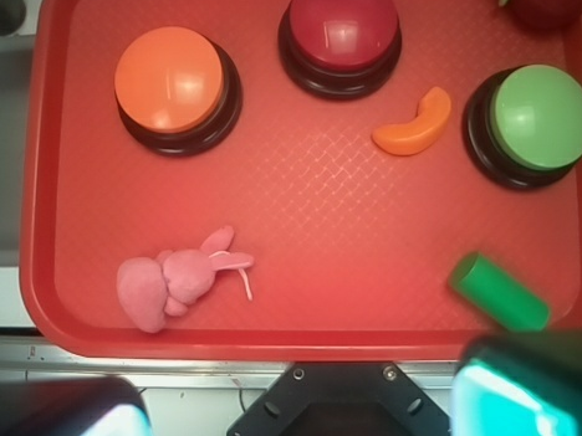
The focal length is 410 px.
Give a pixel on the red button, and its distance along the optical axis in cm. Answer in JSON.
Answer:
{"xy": [341, 26], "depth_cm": 26.5}

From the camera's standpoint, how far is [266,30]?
31.0cm

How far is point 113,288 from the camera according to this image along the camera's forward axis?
28.5 centimetres

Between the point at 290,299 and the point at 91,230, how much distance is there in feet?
0.488

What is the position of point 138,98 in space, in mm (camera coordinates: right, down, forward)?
(-97, -76, 267)

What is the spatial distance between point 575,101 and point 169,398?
13.34 inches

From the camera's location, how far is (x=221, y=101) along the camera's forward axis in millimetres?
277

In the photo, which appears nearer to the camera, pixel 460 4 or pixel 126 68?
pixel 126 68

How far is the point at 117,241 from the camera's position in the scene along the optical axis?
29.0cm

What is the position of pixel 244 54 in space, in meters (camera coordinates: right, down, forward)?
(-0.034, -0.120, 0.307)

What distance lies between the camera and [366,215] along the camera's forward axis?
0.939 feet

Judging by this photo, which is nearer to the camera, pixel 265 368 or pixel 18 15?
pixel 265 368

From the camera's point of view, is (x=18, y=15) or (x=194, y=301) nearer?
(x=194, y=301)

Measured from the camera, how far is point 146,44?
10.74 inches

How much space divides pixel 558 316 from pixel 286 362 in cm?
19.5

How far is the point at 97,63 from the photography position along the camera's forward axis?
310 mm

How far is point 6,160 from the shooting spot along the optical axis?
302mm

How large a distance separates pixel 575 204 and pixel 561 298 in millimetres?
70
